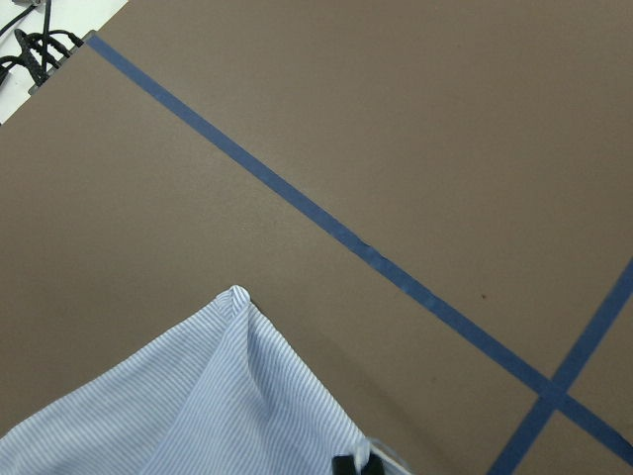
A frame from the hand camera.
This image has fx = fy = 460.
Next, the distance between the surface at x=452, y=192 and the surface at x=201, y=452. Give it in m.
I get 0.209 meters.

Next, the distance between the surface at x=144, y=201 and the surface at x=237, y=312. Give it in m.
I get 0.106 meters.

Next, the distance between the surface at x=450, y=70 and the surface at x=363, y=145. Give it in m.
I get 0.081 meters.

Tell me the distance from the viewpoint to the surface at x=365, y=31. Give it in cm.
Somewhere near 33.0 centimeters.

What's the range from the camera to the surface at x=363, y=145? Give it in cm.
Estimated at 30.3 centimeters.

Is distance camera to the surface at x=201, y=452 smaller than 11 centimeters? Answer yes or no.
No

